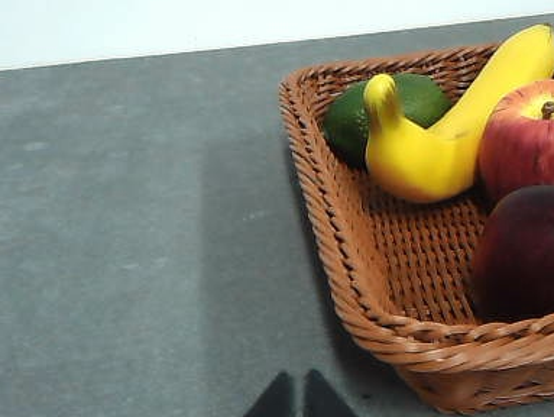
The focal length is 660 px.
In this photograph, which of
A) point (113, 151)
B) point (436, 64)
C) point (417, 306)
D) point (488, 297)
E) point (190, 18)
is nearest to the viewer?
point (488, 297)

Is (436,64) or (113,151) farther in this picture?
(113,151)

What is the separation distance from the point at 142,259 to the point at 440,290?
167mm

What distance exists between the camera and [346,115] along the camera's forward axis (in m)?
0.406

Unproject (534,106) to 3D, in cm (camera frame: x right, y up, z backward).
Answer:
(13.1, 5.2, -33.4)

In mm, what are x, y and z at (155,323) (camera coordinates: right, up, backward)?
(-60, -57, -326)

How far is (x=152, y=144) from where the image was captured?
1.679 feet

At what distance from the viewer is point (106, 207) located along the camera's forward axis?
431 mm

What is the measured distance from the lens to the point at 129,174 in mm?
470

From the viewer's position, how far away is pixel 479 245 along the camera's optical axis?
284mm

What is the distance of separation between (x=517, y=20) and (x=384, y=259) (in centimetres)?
48.0

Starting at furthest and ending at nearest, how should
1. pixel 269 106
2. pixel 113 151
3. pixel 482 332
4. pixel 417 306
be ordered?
pixel 269 106, pixel 113 151, pixel 417 306, pixel 482 332

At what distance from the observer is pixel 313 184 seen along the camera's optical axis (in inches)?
12.06

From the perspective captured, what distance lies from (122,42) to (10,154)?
22.5cm

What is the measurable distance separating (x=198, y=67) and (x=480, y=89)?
1.129 feet

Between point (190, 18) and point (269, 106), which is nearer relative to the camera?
point (269, 106)

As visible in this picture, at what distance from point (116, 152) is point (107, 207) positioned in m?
0.085

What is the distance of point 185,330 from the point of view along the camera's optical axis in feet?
1.047

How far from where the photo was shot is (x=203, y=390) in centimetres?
28.4

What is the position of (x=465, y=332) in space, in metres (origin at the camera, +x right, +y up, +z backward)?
(0.061, -0.040, -0.210)

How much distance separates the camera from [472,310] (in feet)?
0.989

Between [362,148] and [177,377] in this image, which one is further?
[362,148]
